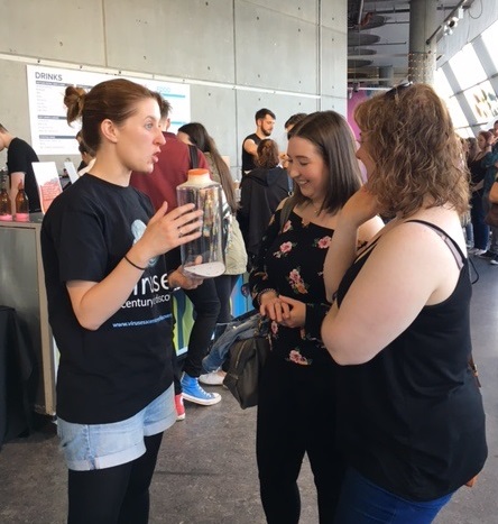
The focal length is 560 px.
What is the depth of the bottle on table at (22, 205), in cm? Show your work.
Edge pixels: (22, 184), (22, 221)
Actual span ≈ 22.2 cm
Span in pixels = 221 - 184 = 37 px
Distance = focal length * actual span / span in pixels = 560 * 22.2 / 37 = 336.0 cm
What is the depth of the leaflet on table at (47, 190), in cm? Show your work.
Edge pixels: (34, 162), (44, 213)
Actual span ≈ 26.8 cm
Span in pixels = sqrt((44 - 34)^2 + (213 - 162)^2) = 52 px
Distance = focal length * actual span / span in pixels = 560 * 26.8 / 52 = 288.6 cm
